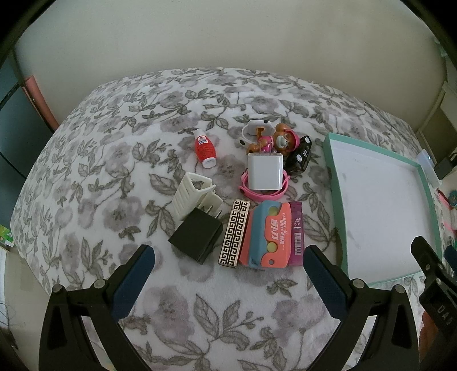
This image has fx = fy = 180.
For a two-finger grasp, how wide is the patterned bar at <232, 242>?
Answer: 0.8 inches
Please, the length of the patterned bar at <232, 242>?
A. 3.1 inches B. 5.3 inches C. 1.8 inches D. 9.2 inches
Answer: A
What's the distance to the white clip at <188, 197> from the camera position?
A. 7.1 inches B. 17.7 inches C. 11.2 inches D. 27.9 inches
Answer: A
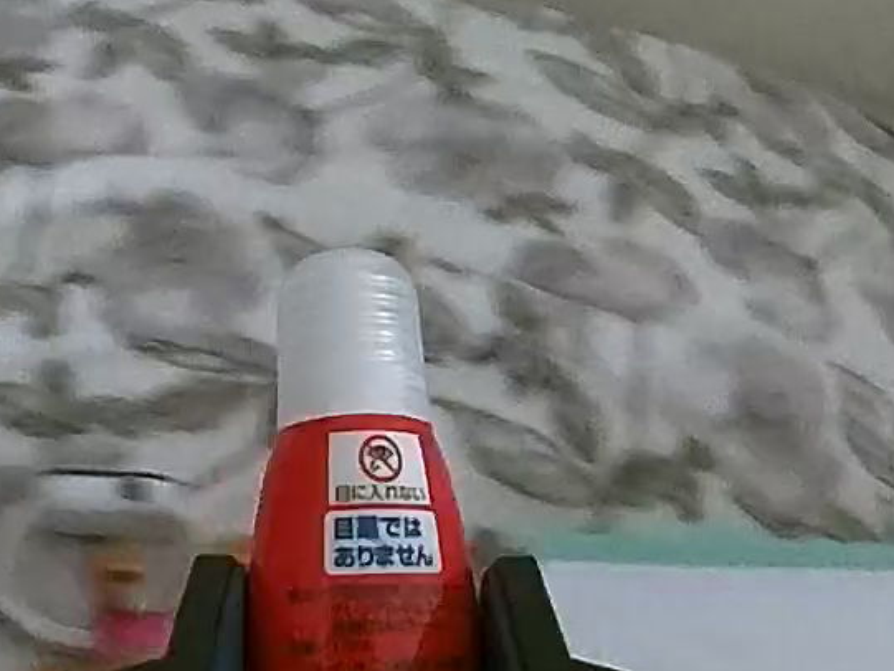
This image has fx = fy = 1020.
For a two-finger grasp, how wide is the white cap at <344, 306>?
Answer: 0.7 inches
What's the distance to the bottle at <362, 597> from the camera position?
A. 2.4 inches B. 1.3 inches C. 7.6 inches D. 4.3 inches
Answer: D
